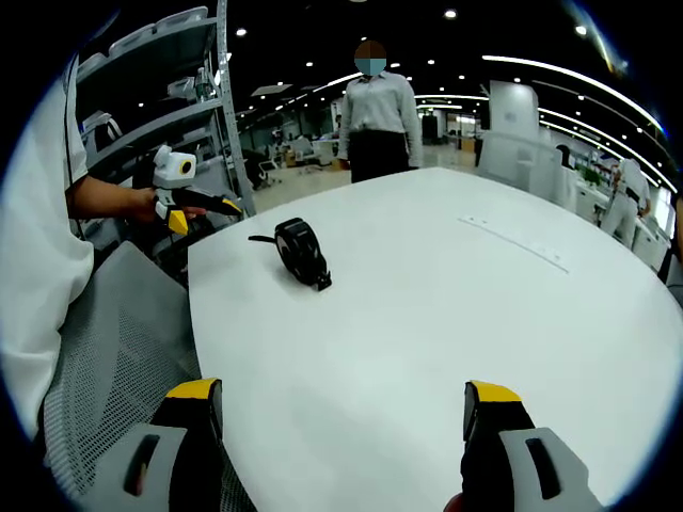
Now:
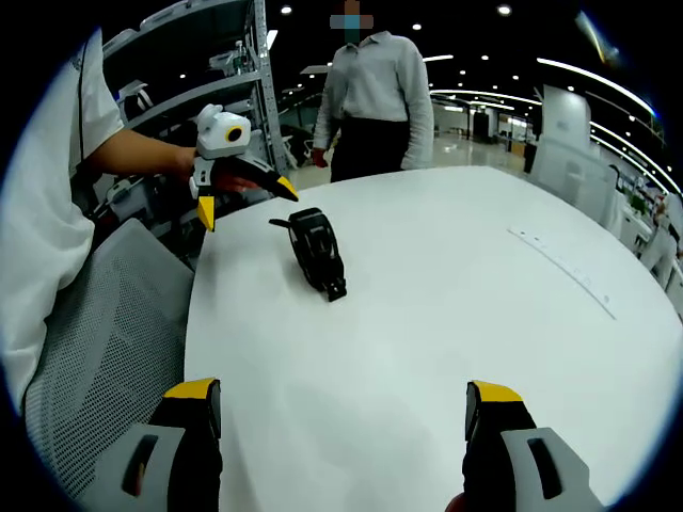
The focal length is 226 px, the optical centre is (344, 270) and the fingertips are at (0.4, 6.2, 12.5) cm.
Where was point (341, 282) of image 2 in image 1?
[326, 274]
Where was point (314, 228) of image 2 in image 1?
[300, 233]
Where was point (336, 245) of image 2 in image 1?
[318, 246]
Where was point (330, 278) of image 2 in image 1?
[316, 273]
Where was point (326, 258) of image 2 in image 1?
[310, 258]
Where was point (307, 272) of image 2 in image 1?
[297, 270]
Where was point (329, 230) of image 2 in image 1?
[311, 234]
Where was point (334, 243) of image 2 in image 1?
[317, 244]
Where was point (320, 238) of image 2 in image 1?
[306, 240]
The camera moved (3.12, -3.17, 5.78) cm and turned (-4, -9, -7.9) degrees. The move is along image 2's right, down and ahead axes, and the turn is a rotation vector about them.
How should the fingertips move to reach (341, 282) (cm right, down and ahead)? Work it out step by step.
Same point in image 1: (326, 274)
Lens distortion: small
Without the rotation = (326, 274) rotated by (4, 9, 7.9) degrees = (362, 258)
Parallax in y = 258 - 282 = -24 px
Pixels from centre = 258 - 270 = -12 px
Depth = (focal length * move down - pixels from centre * move ahead) / parallax = (226 * (-3.17) - (-12) * 5.78) / (-24) = (-716.42 - (-69.36)) / (-24) = -647.06 / (-24) = 27.0 cm
Right of the camera = (x - centre x) * depth / focal length = (341 - 344) * 27.0 / 226 = -0.4 cm
Down from the camera = (y - centre y) * depth / focal length = (282 - 270) * 27.0 / 226 = 1.4 cm
Offset = (right, down, depth) - fingertips = (-0.4, 1.4, 27.0) - (0.4, 6.2, 12.5) = (-0.8, -4.8, 14.5) cm
Would closing now pinch that exact spot? no
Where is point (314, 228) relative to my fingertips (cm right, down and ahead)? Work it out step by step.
Same point in image 1: (300, 233)
Lens distortion: small
Without the rotation = (300, 233) rotated by (4, 9, 7.9) degrees = (342, 214)
Parallax in x = 342 - 314 = 28 px
Pixels from centre = 342 - 344 = -2 px
Depth = (focal length * move right - pixels from centre * move ahead) / parallax = (226 * 3.12 - (-2) * 5.78) / 28 = (705.12 - (-11.56)) / 28 = 716.68 / 28 = 25.6 cm
Right of the camera = (x - centre x) * depth / focal length = (314 - 344) * 25.6 / 226 = -3.4 cm
Down from the camera = (y - centre y) * depth / focal length = (228 - 270) * 25.6 / 226 = -4.8 cm
Offset = (right, down, depth) - fingertips = (-3.4, -4.8, 25.6) - (0.4, 6.2, 12.5) = (-3.8, -11.0, 13.1) cm
Would closing now pinch that exact spot? no
